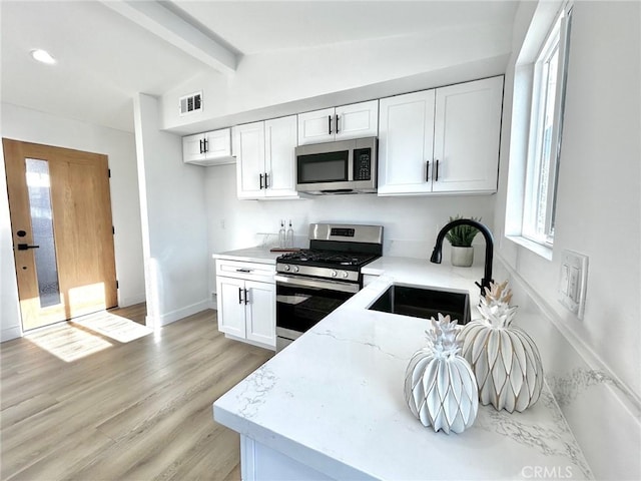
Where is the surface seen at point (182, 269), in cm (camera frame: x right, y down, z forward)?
(-169, 35, 341)

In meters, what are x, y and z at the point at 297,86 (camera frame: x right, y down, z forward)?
(-0.17, -1.18, 2.14)

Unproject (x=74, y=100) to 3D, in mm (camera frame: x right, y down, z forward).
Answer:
(-2559, -1454, 2898)

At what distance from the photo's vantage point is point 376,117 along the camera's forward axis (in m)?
2.16

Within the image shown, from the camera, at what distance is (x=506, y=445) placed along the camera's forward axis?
1.55ft

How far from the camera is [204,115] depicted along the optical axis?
2652 mm

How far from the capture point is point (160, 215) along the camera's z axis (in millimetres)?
3098

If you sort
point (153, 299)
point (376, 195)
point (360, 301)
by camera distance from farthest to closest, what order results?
point (153, 299) > point (376, 195) > point (360, 301)

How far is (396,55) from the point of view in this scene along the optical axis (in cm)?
182

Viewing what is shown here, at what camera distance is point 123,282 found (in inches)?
149

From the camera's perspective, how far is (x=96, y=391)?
80.0 inches

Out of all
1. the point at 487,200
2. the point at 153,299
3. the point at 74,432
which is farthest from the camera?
the point at 153,299

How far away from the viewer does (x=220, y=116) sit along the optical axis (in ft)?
8.39

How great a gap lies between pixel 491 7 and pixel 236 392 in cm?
209

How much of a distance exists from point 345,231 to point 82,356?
2638mm

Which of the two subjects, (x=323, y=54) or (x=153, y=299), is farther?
(x=153, y=299)

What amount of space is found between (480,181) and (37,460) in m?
3.05

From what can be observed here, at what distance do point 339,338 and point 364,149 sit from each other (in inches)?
64.6

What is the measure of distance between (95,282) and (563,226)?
4.49 m

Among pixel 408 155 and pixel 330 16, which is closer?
pixel 330 16

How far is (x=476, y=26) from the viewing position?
161cm

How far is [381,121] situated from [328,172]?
0.56 m
